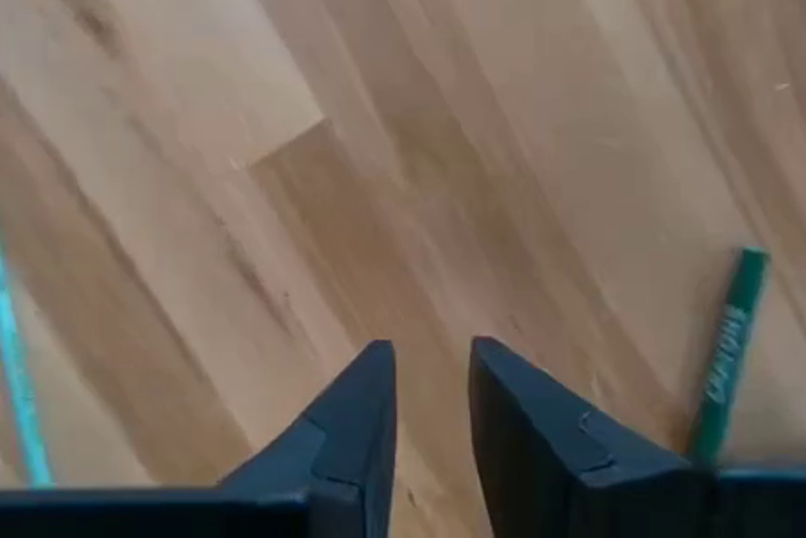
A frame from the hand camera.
Q1. From the tips of the fingers, how far forward along the approach axis is the teal pencil @ column 2, row 304?
A: 10.2 cm
B: 21.2 cm
C: 4.9 cm
D: 2.4 cm
A1. A

Q2. Tell me how far into the scene the green crayon @ column 722, row 354 sits, measured from the camera.
A: 19.1 cm
B: 9.5 cm
A2. A

Q3. For the teal pencil @ column 2, row 304, what's the left/right correction for the gripper?
A: right: 15.2 cm
B: left: 15.2 cm
A3. B

Q4. lateral offset of the green crayon @ column 722, row 354 from the gripper fingers?
A: right: 10.6 cm
B: left: 10.6 cm
A4. A

